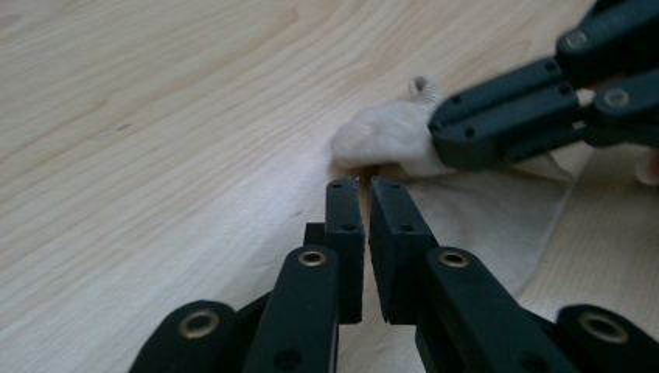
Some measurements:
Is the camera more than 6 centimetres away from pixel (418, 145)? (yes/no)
yes
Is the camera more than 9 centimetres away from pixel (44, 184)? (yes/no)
yes
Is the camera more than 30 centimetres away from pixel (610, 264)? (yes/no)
no
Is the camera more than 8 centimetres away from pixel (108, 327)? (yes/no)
yes
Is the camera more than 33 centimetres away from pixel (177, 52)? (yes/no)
no
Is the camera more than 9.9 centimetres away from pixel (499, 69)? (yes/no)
yes
